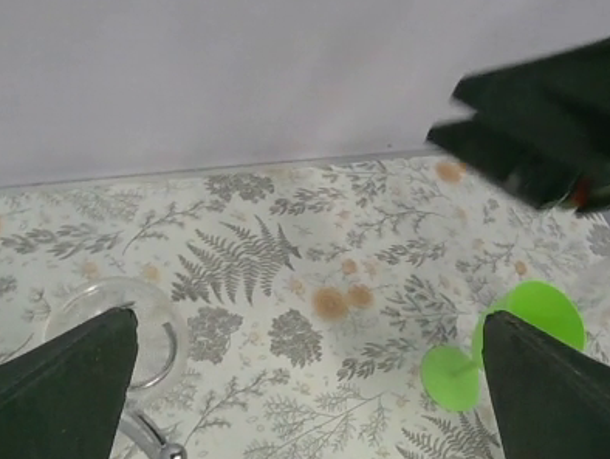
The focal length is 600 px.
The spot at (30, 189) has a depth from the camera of 0.61 meters.
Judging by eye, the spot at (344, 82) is 0.65 meters from the camera.
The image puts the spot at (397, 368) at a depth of 0.65 meters.
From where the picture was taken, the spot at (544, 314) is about 0.57 meters away.
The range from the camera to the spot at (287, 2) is 0.52 meters.
